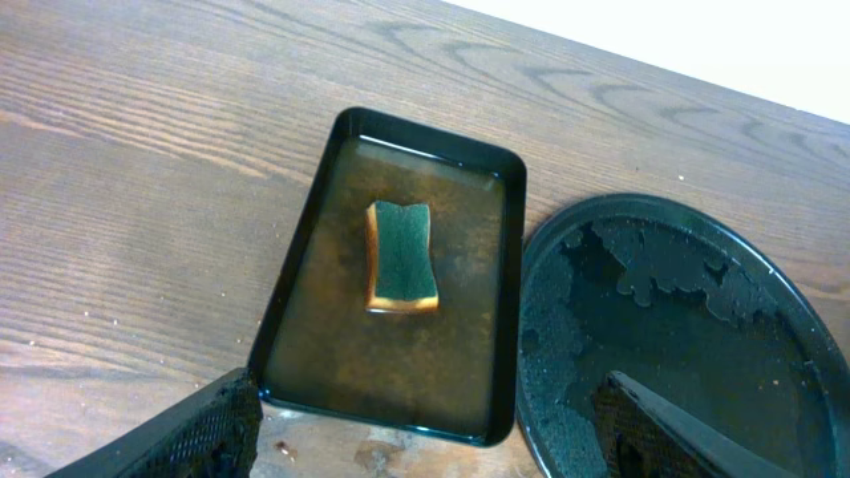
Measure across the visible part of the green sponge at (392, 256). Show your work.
Real size: about 4.9 cm
Edges: (368, 256), (428, 256)
Size in the image = 428 - 368 = 60 px
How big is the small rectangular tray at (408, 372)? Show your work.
Real size: about 26.7 cm
Edges: (374, 423), (433, 129)
Size in the image = sqrt((433 - 374)^2 + (423 - 129)^2) = 300 px
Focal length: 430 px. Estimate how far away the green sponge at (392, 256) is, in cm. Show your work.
Distance from the camera = focal length * real size / size in the image = 430 * 4.9 / 60 = 35.1 cm
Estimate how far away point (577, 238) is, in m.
0.436
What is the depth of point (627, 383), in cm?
8.5
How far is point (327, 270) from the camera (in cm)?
36.1
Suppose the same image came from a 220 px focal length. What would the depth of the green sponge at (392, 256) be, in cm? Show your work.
Distance from the camera = focal length * real size / size in the image = 220 * 4.9 / 60 = 18.0 cm
